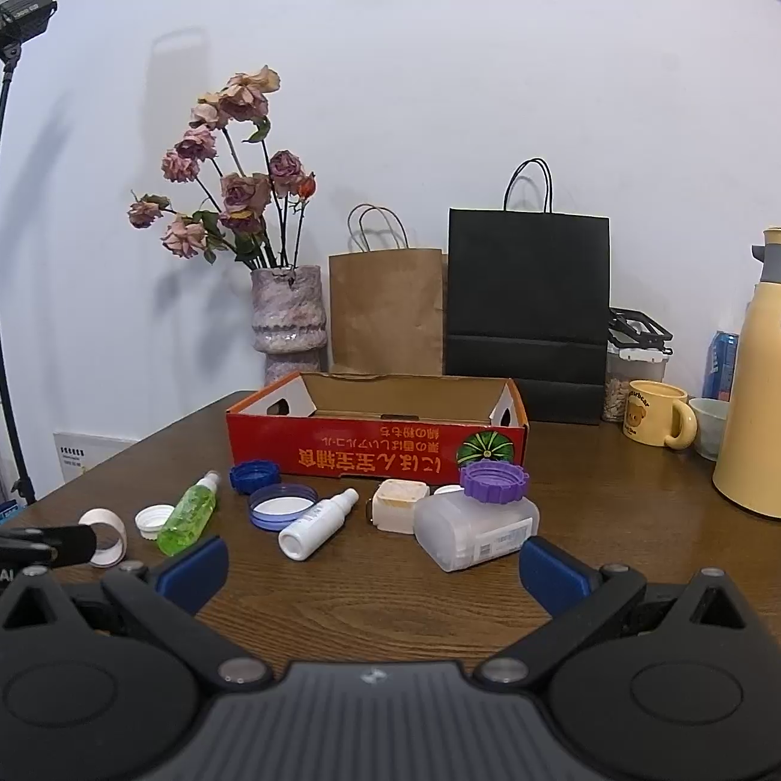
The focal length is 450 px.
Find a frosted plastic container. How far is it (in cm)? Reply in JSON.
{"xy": [462, 532], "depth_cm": 31.5}
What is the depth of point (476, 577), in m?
0.32
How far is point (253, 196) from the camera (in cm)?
58.8
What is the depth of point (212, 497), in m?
0.41
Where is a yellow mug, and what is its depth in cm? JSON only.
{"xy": [655, 405], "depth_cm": 54.2}
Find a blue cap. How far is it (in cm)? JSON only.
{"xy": [248, 476], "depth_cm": 47.5}
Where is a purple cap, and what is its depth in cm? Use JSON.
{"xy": [488, 481], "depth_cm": 33.2}
